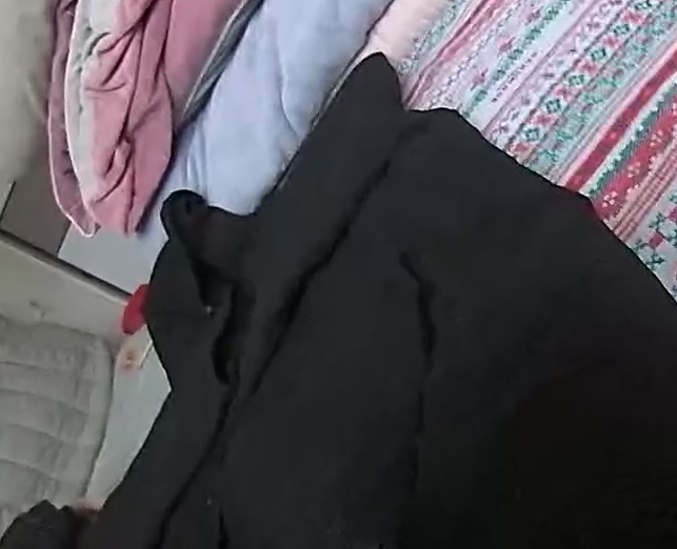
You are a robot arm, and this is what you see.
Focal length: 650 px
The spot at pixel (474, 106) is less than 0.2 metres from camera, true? no
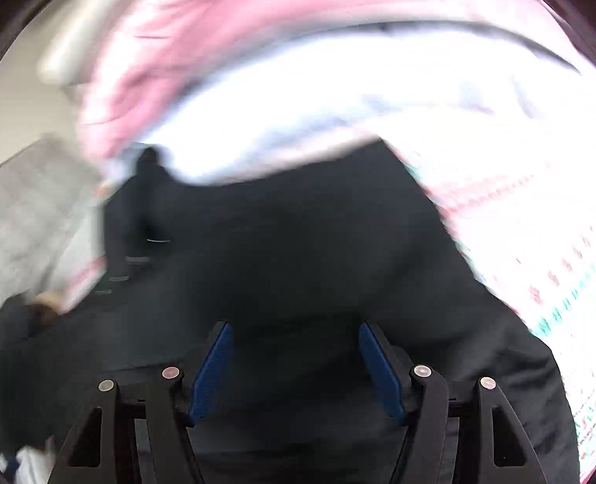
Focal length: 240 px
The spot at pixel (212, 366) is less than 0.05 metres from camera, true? no
